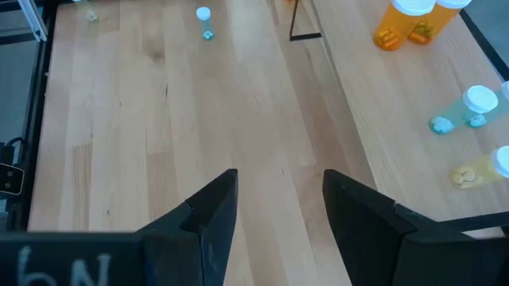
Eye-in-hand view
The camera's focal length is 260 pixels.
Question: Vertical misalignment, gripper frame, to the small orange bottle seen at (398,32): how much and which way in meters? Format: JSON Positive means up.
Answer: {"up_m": 0.072}

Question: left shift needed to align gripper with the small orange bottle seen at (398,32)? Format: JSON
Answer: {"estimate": false}

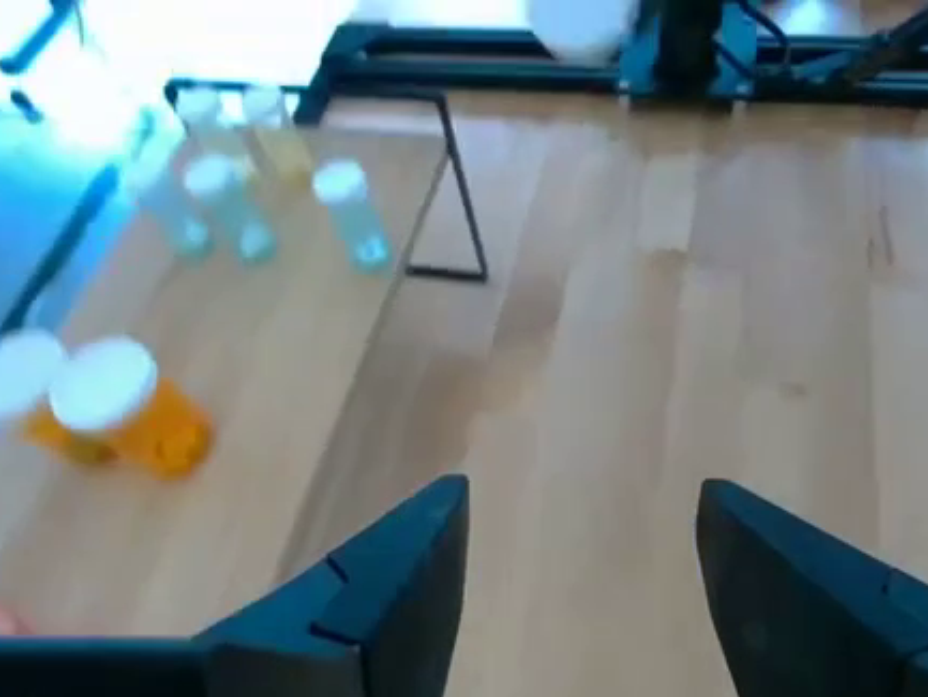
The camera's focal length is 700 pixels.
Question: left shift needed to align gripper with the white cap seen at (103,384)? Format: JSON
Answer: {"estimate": true}

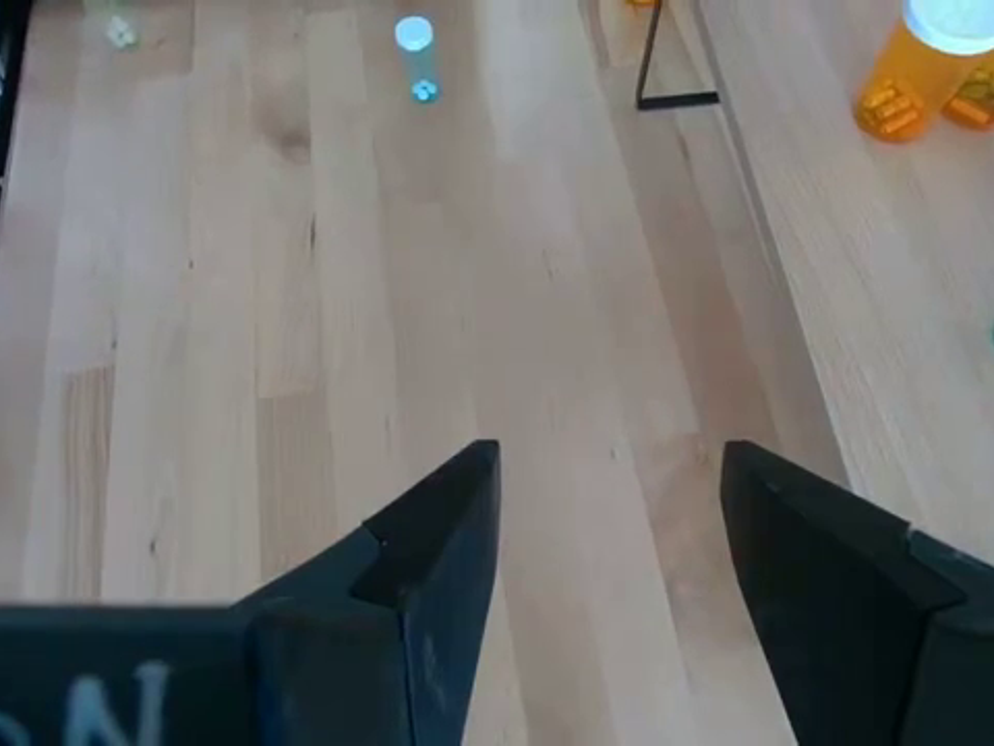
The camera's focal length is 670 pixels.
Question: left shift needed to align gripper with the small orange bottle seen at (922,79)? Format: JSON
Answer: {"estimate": false}

